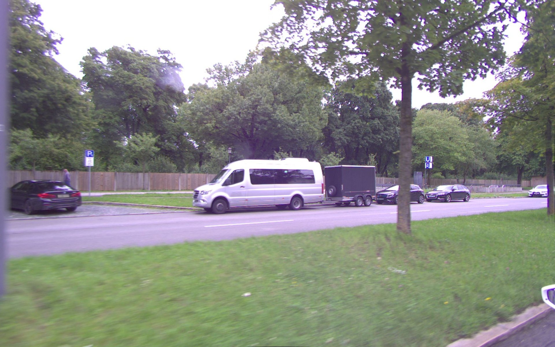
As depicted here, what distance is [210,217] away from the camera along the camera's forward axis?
10.8 meters

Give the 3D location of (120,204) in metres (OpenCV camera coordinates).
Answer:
(-8.73, 1.55, 15.63)

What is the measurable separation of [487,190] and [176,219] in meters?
36.1

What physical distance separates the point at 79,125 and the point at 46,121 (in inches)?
148

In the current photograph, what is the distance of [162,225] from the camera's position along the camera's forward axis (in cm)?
898

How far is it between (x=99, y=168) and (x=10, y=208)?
1554 centimetres

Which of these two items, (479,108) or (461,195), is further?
(461,195)

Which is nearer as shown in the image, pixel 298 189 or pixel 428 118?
pixel 298 189

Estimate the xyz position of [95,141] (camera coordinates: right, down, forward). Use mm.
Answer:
(-20144, -3549, 31134)

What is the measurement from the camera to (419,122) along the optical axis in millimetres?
48919

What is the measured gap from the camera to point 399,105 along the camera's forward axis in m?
5.63

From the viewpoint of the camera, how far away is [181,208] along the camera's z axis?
14.7 m

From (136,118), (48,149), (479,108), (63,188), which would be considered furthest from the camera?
(136,118)

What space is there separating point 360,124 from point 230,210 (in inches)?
1509

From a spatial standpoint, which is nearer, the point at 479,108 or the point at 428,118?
the point at 479,108

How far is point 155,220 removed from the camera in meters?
10.2

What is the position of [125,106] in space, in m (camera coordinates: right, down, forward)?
(-16.49, -7.08, 30.35)

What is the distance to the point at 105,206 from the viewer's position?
47.9ft

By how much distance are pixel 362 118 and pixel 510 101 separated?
39.7m

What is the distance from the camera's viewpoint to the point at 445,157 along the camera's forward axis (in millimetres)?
49261

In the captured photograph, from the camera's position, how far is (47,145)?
23.9 m

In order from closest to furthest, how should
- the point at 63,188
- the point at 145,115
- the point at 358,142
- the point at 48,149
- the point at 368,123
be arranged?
the point at 63,188
the point at 48,149
the point at 145,115
the point at 368,123
the point at 358,142

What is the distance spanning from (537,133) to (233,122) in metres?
17.9
